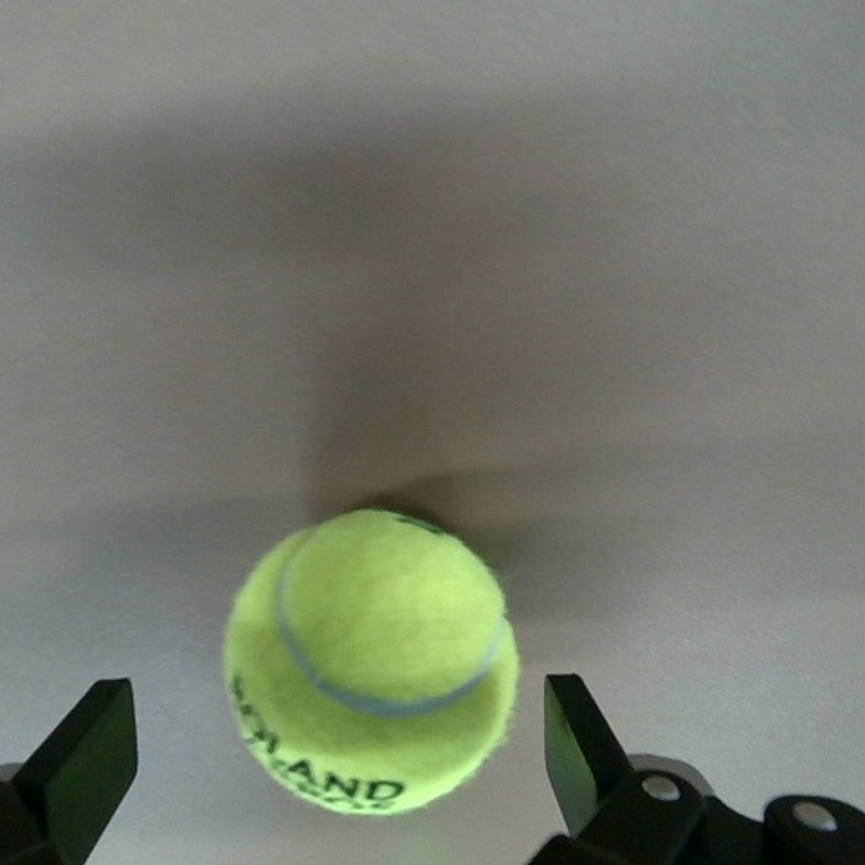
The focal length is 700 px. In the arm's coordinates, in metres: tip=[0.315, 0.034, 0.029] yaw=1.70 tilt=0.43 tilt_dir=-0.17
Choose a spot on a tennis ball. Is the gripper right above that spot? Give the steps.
Tennis ball: at (368, 662)
Spot straight below the gripper: (340, 689)
Offset right in the picture ≈ 0.009 m
Offset up in the picture ≈ 0.024 m
Picture right, in the arm's axes = (cos(yaw), sin(yaw)) = (cos(1.70), sin(1.70)) = (-0.129, 0.992)
Picture up, in the arm's axes = (-sin(yaw), cos(yaw)) = (-0.992, -0.129)
Move = offset right · picture right + offset up · picture up = 0.009 · (-0.129, 0.992) + 0.024 · (-0.992, -0.129) = (-0.025, 0.006) m
Goal = tip + move = (0.315, 0.034) + (-0.025, 0.006) = (0.290, 0.040) m
Distance to move = √((-0.025)² + 0.006²) = 0.026 m
Lined up (within 0.02 m)? 0.026 ≥ 0.02, so no
